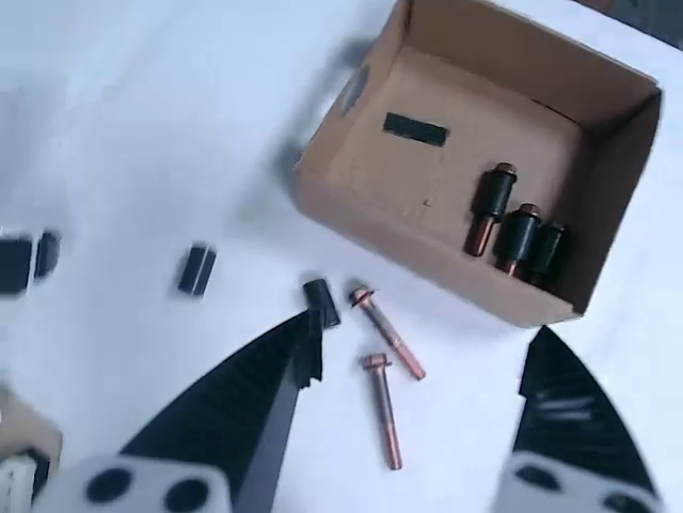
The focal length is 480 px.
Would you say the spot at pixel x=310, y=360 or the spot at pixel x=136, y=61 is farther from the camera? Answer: the spot at pixel x=136, y=61
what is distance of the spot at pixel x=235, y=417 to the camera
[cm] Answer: 9.3 cm
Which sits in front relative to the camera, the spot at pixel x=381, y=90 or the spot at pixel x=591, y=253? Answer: the spot at pixel x=591, y=253
